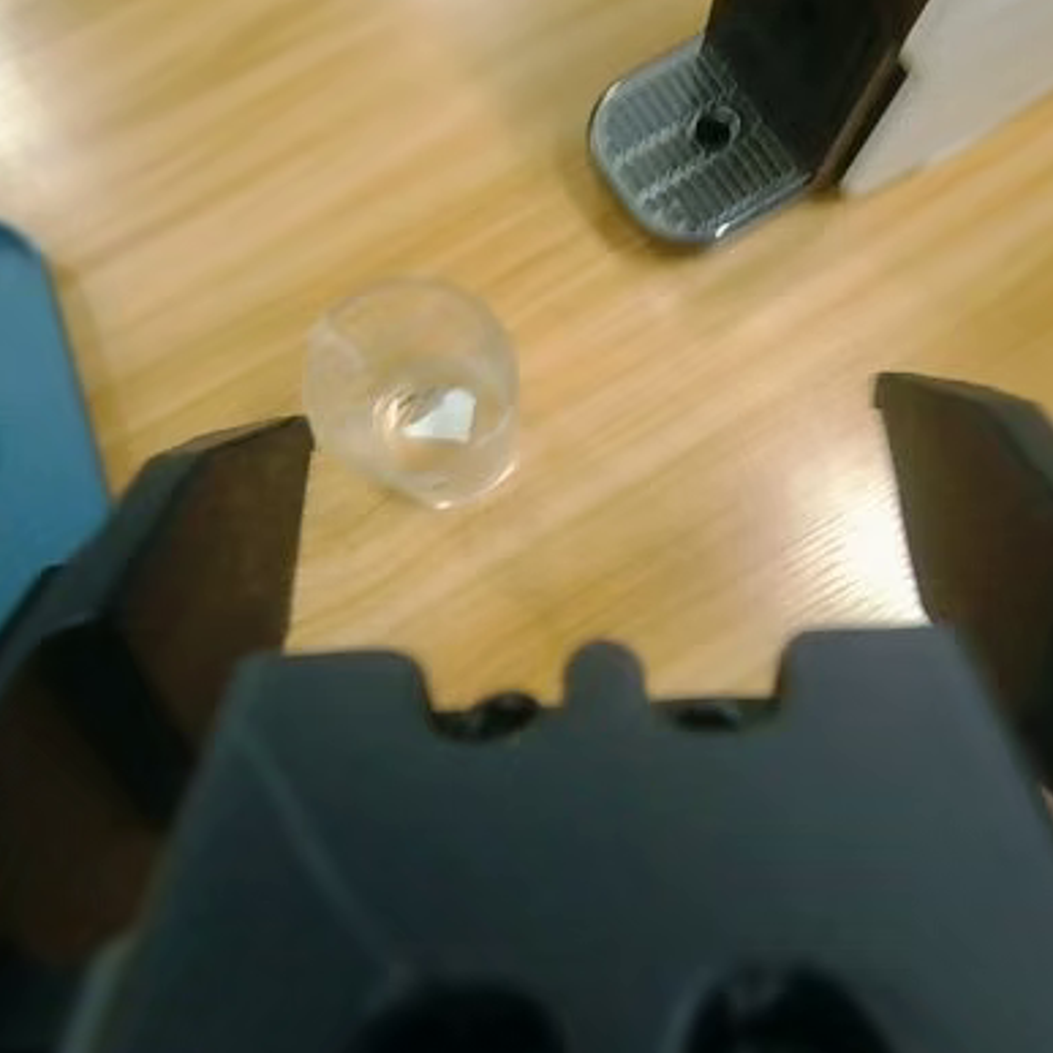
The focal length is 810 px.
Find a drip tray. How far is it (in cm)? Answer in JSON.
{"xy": [681, 142], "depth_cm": 35.0}
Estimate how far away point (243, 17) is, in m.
0.381
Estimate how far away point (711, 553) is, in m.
0.346
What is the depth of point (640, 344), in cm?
36.1
